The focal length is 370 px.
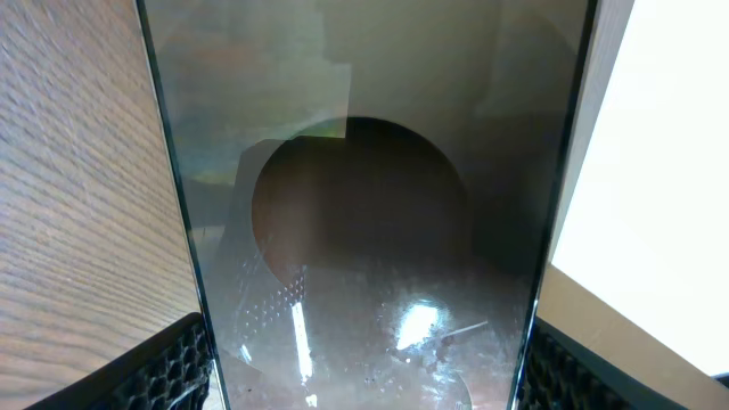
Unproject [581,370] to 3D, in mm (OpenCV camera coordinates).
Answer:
(39, 30, 68)

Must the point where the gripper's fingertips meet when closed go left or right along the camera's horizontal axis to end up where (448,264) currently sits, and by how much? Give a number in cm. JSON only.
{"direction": "right", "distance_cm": 1.8}

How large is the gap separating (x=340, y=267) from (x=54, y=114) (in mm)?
120

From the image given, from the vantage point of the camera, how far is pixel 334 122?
0.226 ft

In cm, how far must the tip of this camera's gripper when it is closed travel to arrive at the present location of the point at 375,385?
1.2

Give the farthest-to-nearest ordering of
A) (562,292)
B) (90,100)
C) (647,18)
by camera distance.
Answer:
(562,292), (647,18), (90,100)

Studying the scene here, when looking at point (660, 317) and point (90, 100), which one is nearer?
point (90, 100)

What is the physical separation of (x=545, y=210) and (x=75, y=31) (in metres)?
0.147

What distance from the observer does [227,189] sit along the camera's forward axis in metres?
0.075

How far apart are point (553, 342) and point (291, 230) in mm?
60

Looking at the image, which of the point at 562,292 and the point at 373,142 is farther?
the point at 562,292

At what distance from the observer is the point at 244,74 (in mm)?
67

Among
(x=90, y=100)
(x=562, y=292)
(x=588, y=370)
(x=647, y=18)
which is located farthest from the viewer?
(x=562, y=292)

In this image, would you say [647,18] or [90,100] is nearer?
[90,100]

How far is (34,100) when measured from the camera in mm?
120

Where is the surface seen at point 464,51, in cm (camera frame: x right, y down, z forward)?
(1.6, -2.6, 6.3)

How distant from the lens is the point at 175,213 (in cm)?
17.9

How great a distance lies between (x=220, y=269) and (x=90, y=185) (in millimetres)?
104

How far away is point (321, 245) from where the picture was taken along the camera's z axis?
7.8 cm

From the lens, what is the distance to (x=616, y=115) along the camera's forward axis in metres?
0.477

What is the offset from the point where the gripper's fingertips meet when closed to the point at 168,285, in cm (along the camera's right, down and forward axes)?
(-10.9, 1.0, 10.7)

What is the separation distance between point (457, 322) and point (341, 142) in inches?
1.86

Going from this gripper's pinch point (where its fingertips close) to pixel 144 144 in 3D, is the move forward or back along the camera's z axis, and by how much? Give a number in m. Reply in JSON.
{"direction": "forward", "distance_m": 0.055}

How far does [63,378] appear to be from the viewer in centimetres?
19.4

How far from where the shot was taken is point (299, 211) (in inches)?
2.98

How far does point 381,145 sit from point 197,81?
36 mm

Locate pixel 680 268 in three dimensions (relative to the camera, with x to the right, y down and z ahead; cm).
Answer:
(49.9, 10.0, 58.3)
